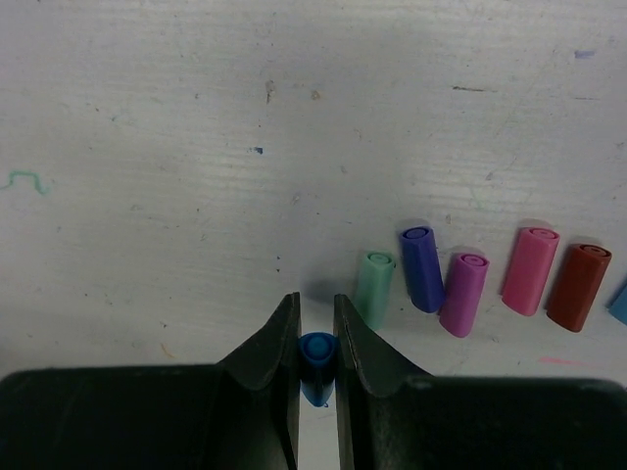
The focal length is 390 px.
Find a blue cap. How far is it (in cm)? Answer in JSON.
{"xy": [421, 264], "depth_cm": 13.7}
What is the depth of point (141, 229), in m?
0.155
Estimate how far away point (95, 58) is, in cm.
12.9
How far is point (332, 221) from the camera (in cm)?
14.4
